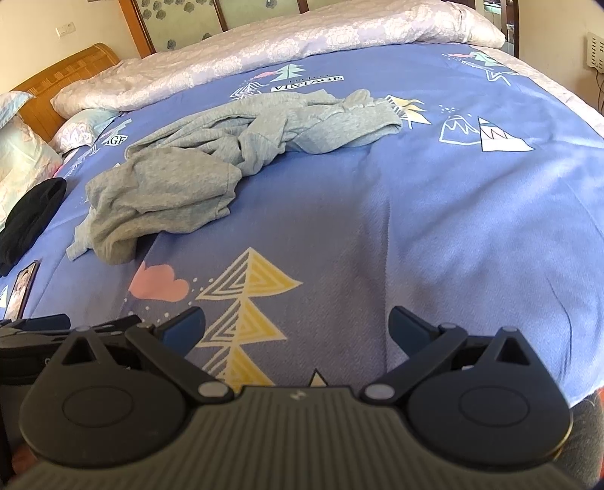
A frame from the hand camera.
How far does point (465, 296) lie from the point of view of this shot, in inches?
The range from the camera to point (465, 296) is 6.9 inches.
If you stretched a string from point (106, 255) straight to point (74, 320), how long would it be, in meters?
The actual distance between point (106, 255) and point (74, 320) is close to 0.093 meters.
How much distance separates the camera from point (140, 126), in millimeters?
Point (140, 126) is at a depth of 687 millimeters.
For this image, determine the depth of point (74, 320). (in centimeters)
Point (74, 320) appears at a camera distance of 23.5 centimeters.
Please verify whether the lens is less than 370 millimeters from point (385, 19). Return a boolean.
False
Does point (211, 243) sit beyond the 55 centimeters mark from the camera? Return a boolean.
False
